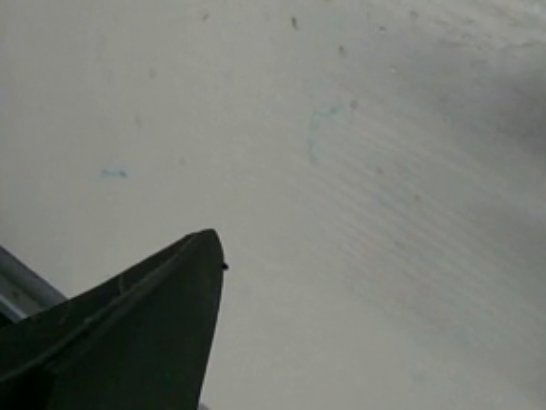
<question>From this vantage point, how far off is pixel (457, 212) (millimetres)?</question>
<answer>205 millimeters</answer>
<question>I'm wondering how far pixel (527, 304) is from pixel (472, 205). [millimetres]</question>
<answer>32 millimeters</answer>
<question>Which sits closer to the camera, pixel (472, 205) or pixel (83, 50), in this frame?</question>
<answer>Pixel (472, 205)</answer>
<question>Range to pixel (527, 304) (millimetres)?</question>
<answer>200 millimeters</answer>
<question>Identify whichever of pixel (279, 88) and pixel (105, 269) lies farther from the camera.</question>
<answer>Pixel (105, 269)</answer>
<question>Pixel (298, 195) is how far from the camera (millimetres)?</question>
<answer>244 millimeters</answer>
